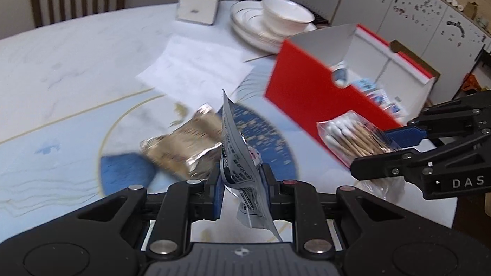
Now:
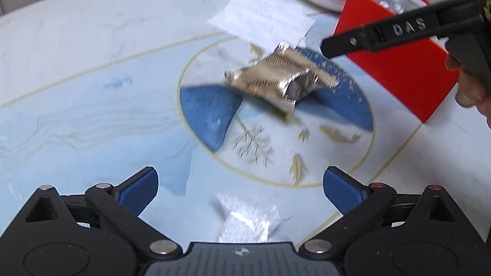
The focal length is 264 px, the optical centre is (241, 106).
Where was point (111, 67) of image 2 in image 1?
[42, 130]
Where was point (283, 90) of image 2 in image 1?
[190, 167]
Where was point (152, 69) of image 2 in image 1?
[77, 134]
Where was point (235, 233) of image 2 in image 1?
out of view
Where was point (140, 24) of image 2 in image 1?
[73, 80]
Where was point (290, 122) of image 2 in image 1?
hidden
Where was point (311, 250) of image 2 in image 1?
on the gripper
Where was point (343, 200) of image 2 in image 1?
on the gripper
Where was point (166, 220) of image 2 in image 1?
out of view
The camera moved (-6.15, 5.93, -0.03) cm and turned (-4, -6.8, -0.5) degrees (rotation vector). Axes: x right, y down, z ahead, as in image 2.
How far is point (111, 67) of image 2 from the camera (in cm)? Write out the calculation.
Match in image 1: (42, 130)
Lens distortion: too large to triangulate
Estimated depth ≈ 30.6 cm
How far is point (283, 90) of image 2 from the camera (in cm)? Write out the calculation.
Match in image 1: (190, 167)
Lens distortion: small
Without the rotation = (190, 167) rotated by (4, 6.8, 0.5) degrees = (222, 147)
Disparity in x = 222 - 283 = -61 px
Pixels from centre = 222 - 241 = -19 px
Depth = (focal length × move right - pixels from centre × move ahead) / disparity = (264 × (-6.15) - (-19) × (-0.03)) / (-61) = (-1623.6 - 0.57) / (-61) = -1624.17 / (-61) = 26.6 cm
